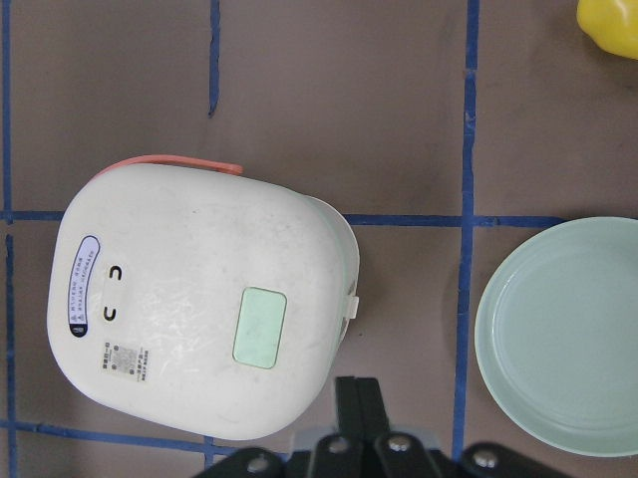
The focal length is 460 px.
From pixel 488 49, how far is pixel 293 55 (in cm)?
17.9

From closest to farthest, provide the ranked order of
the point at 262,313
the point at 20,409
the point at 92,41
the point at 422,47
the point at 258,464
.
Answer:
the point at 258,464 < the point at 262,313 < the point at 422,47 < the point at 92,41 < the point at 20,409

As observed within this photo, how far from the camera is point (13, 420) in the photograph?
0.52m

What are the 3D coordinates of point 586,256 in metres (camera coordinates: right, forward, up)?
(0.223, 0.392, -0.017)

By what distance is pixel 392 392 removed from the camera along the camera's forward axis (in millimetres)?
439

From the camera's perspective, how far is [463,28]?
16.23 inches

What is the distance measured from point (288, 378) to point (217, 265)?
0.253ft

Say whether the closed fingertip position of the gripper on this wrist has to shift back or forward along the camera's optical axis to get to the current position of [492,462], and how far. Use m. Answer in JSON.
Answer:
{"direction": "back", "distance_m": 0.056}

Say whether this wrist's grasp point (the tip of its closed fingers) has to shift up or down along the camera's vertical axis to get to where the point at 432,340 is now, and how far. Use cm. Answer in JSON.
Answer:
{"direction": "down", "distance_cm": 3.7}

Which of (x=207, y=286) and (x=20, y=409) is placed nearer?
(x=207, y=286)

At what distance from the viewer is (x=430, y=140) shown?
422 millimetres

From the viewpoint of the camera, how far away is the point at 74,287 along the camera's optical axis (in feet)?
0.93

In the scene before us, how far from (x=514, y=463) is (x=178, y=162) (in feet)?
0.91

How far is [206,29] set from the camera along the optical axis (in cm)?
45.8

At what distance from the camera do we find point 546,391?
0.41 meters

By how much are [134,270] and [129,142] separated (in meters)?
0.25

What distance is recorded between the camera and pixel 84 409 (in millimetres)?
503

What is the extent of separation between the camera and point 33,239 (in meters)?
0.51

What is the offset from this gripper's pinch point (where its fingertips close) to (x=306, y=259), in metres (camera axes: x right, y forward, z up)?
(-0.021, 0.102, 0.047)

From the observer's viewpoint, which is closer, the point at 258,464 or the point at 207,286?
the point at 258,464

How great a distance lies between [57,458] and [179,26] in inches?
19.25

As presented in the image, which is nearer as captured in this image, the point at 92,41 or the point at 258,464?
the point at 258,464

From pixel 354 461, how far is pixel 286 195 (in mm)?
187

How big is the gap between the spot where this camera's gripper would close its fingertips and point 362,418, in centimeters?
3.2

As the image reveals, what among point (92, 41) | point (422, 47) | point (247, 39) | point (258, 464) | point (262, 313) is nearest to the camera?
point (258, 464)

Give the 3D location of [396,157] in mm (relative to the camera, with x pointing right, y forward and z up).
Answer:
(66, 429, 73)

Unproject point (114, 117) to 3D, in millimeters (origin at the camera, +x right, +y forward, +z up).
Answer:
(-220, 481, 124)
